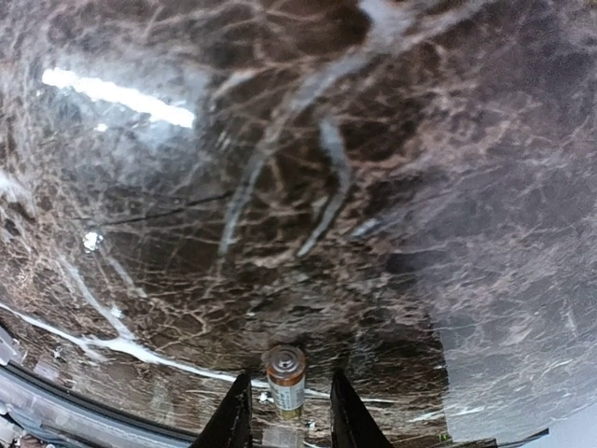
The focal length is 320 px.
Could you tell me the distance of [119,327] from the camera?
8.2cm

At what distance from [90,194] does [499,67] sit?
69 mm

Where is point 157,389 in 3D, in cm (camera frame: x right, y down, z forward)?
(-5.7, 7.1, 11.7)

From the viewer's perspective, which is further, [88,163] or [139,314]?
[139,314]

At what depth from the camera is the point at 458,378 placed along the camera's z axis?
9.7 centimetres

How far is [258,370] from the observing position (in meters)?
0.092

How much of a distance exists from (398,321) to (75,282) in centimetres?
8.2

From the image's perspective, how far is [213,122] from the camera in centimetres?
4.2

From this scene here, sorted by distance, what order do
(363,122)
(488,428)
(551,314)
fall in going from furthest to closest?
(488,428) > (551,314) > (363,122)

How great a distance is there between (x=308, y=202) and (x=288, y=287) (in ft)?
0.071

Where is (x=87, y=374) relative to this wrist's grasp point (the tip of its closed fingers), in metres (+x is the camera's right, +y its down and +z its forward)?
(-0.098, 0.020, 0.027)

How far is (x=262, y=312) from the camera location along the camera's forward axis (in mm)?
70

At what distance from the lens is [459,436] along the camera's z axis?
0.573 ft

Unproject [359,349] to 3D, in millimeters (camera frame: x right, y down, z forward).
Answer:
(19, 34, 81)

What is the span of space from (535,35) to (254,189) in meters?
0.048

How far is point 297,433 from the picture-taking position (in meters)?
0.149

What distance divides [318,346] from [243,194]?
0.164 ft

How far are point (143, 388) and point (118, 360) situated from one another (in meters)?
0.029

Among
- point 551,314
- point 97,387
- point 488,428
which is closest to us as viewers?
point 551,314

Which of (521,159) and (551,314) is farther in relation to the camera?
(551,314)

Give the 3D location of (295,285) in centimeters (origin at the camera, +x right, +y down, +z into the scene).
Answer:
(0.1, 1.2, 6.3)

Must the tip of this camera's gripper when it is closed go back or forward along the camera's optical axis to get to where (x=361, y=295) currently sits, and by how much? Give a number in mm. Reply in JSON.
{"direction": "back", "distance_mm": 29}

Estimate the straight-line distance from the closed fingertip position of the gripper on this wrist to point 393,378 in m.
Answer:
0.034

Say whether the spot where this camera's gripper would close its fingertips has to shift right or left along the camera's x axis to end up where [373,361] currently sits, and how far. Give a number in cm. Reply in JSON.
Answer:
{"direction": "right", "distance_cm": 2.4}

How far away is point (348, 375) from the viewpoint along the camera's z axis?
0.092m

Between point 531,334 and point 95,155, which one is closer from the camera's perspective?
point 95,155

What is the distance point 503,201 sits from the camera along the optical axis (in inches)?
1.86
